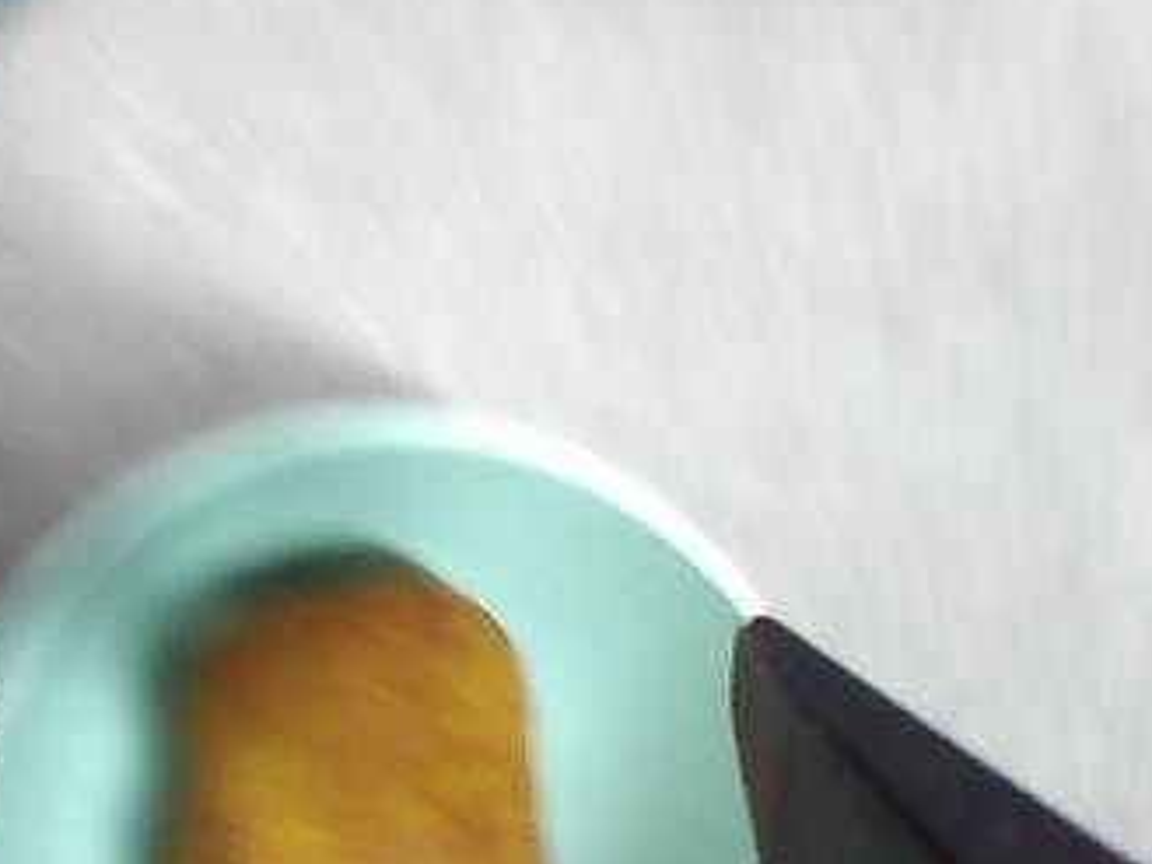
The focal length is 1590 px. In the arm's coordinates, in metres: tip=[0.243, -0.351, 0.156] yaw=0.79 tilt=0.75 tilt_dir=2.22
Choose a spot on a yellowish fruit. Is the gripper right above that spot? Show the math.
Yellowish fruit: at (358, 830)
Where the gripper would land: (289, 772)
Offset right in the picture ≈ 0.009 m
Offset up in the picture ≈ -0.006 m
Picture right, in the arm's axes = (cos(yaw), sin(yaw)) = (cos(0.79), sin(0.79)) = (0.704, 0.710)
Picture up, in the arm's axes = (-sin(yaw), cos(yaw)) = (-0.710, 0.704)
Move = offset right × picture right + offset up × picture up = 0.009 × (0.704, 0.710) + (-0.006) × (-0.710, 0.704) = (0.011, 0.002) m
Target = tip + move = (0.243, -0.351) + (0.011, 0.002) = (0.254, -0.349) m
Distance to move = √(0.011² + 0.002²) = 0.011 m
Lined up (within 0.02 m)? 0.011 < 0.02, so yes
